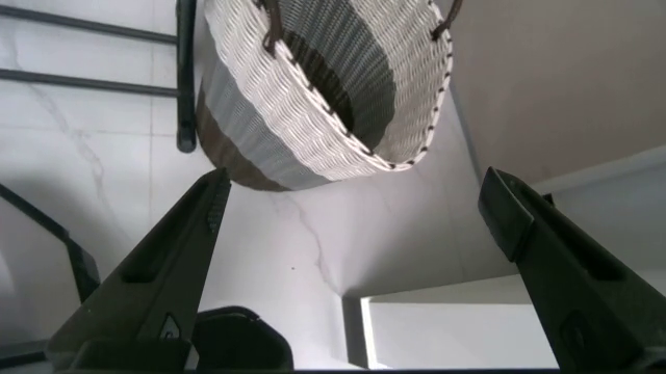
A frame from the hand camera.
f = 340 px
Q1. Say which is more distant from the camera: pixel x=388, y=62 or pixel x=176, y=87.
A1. pixel x=176, y=87

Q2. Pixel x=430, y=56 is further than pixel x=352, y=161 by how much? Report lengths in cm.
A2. 11.1 cm

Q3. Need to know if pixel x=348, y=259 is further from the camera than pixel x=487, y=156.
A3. no

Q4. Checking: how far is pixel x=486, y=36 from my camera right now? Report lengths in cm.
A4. 108.3 cm

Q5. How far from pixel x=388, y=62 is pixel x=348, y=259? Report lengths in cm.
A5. 47.0 cm

